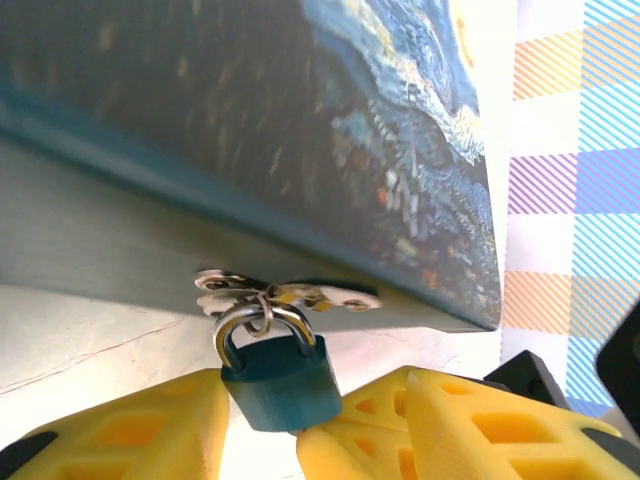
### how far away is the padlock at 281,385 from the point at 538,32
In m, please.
0.701 metres

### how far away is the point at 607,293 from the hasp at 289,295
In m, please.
0.614 metres

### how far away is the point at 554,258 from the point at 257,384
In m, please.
0.608 metres

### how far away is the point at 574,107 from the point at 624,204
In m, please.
0.154 metres

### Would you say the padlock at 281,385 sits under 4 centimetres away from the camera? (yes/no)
No

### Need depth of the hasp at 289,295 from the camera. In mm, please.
75 millimetres

